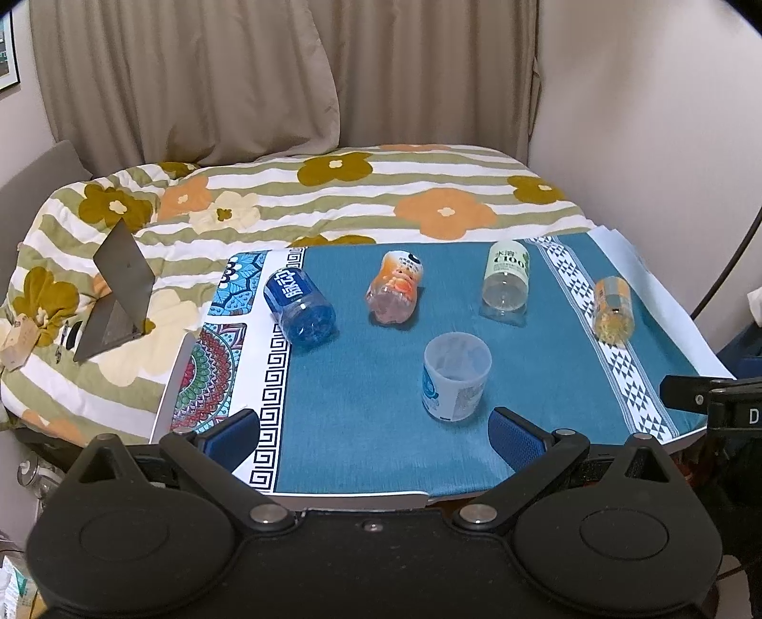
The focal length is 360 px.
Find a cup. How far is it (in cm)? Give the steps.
Position in the image: (456, 360)
Edge pixels: (453, 421), (459, 332)
Size in the image = √((459 − 453)² + (421 − 332)²) = 89 px
True size ≈ 9.0 cm
Distance = focal length × true size ÷ size in the image = 360 × 9.0 ÷ 89 = 36.4 cm
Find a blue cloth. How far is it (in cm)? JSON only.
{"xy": [358, 431], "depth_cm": 35.8}
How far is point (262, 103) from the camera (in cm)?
122.4
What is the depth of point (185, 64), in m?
1.032
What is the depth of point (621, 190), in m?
0.926
